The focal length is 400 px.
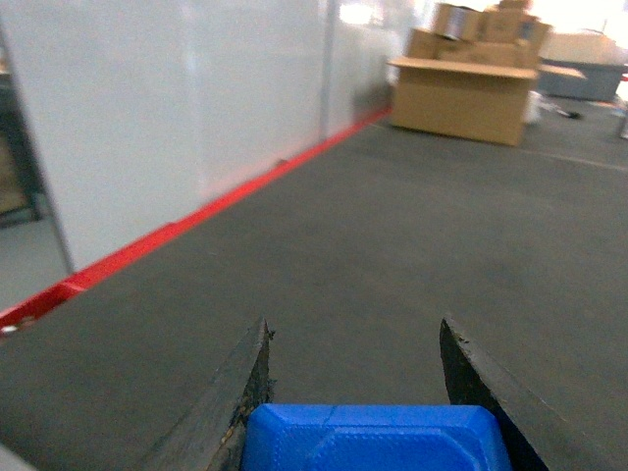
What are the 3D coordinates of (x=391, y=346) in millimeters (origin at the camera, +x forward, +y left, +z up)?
(483, -83, -123)

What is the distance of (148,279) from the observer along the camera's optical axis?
58.5 cm

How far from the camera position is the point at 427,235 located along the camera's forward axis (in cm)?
75.2

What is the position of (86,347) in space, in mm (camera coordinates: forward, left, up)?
(464, 280, -120)

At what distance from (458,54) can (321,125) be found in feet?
1.876

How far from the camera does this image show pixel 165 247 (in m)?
0.665

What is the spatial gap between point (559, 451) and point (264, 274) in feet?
1.857

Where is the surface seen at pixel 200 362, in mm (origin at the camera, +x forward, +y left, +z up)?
(451, 141, -133)

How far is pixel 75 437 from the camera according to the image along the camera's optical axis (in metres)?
0.371

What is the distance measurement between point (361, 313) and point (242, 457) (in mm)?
482

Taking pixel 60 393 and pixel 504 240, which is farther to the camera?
pixel 504 240

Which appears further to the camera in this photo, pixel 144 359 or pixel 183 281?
pixel 183 281

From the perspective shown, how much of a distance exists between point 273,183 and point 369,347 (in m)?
0.573

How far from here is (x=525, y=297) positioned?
0.593 meters

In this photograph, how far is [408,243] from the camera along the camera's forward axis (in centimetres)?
72.0

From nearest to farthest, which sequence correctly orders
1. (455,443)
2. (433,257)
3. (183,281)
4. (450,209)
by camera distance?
(455,443), (183,281), (433,257), (450,209)

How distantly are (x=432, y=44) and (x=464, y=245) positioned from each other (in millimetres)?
1021

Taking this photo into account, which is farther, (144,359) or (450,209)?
(450,209)

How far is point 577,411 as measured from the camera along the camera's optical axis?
0.416m

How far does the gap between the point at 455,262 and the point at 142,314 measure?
49.3cm

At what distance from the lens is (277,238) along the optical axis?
70.8 centimetres

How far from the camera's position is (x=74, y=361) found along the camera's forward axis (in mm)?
445

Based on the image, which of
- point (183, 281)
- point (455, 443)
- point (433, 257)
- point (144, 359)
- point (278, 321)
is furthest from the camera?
point (433, 257)
